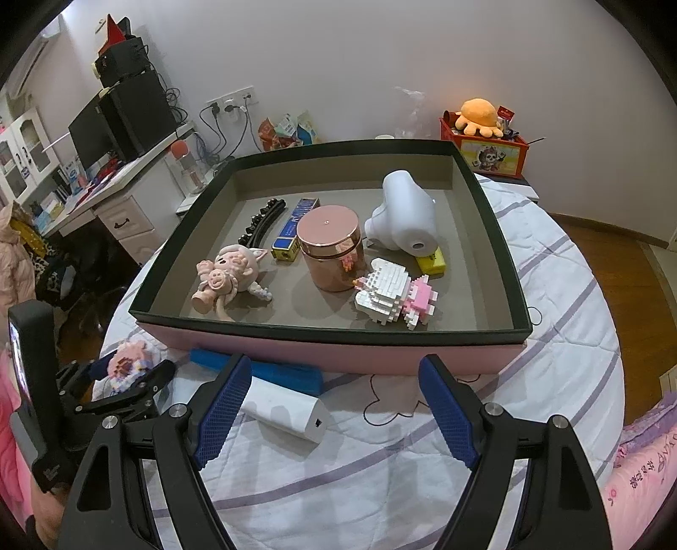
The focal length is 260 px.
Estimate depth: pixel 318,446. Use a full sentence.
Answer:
Pixel 318,446 has a depth from the camera of 5.7 inches.
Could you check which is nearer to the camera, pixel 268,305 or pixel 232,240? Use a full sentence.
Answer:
Between pixel 268,305 and pixel 232,240, the one that comes first in depth is pixel 268,305.
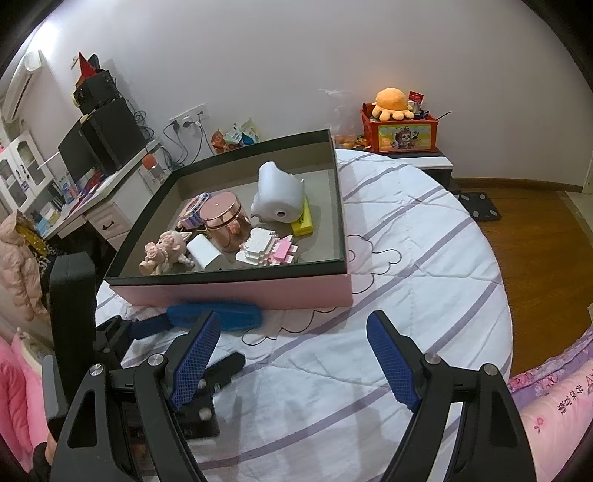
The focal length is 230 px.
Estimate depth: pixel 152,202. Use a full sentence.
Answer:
Pixel 152,202 has a depth from the camera of 12.1 inches.
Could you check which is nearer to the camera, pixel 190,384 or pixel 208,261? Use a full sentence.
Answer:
Between pixel 190,384 and pixel 208,261, the one that comes first in depth is pixel 190,384.
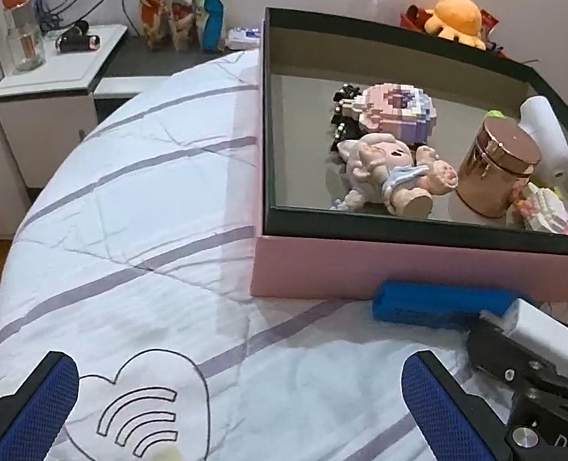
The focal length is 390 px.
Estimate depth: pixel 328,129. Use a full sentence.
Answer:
Pixel 328,129 has a depth from the camera of 10.9 inches.
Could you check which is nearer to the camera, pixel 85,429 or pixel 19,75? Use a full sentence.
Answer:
Between pixel 85,429 and pixel 19,75, the one that comes first in depth is pixel 85,429.
